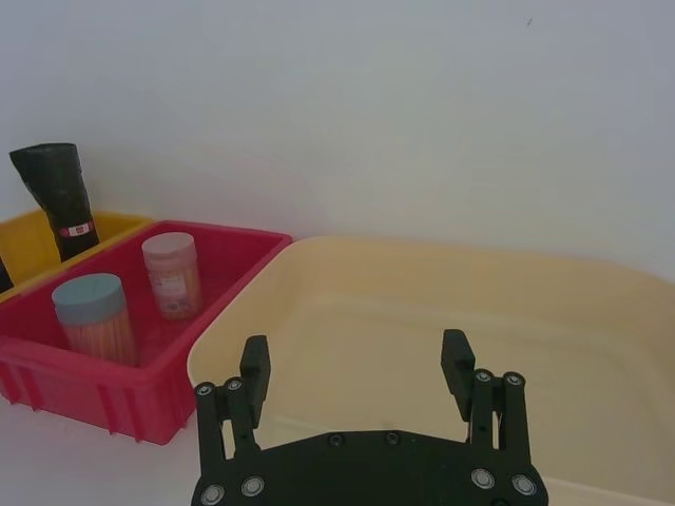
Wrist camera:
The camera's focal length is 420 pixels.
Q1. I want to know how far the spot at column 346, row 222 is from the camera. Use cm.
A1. 45

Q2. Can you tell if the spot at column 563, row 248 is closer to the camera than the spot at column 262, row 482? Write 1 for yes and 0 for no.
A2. 0

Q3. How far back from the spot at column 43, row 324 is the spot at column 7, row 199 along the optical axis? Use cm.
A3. 21

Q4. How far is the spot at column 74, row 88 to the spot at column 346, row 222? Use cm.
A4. 35

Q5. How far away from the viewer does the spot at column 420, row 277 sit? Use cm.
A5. 43

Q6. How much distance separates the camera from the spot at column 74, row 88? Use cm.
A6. 47

